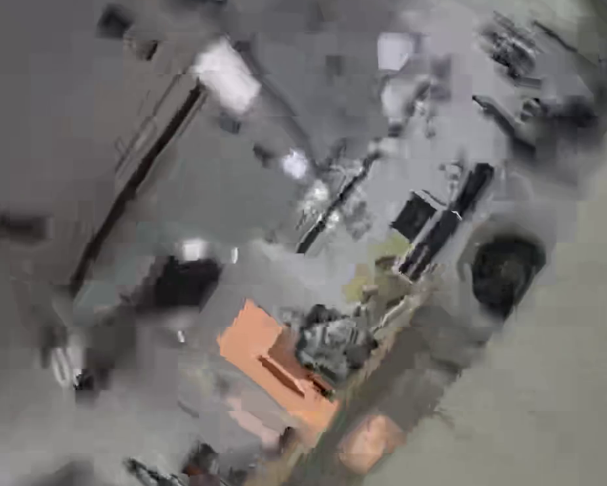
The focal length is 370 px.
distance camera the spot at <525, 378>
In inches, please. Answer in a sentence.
Along the camera's viewing axis, the spot at <525, 378> is 21.5 in out.
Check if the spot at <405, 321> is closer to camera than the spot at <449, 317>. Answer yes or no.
Yes
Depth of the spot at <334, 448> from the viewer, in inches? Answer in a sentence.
The camera depth at the spot at <334, 448> is 36.4 in.
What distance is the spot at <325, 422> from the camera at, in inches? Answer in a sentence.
The distance between the lens and the spot at <325, 422> is 37.7 in.
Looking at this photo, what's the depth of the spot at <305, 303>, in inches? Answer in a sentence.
The photo places the spot at <305, 303> at a depth of 254.8 in.
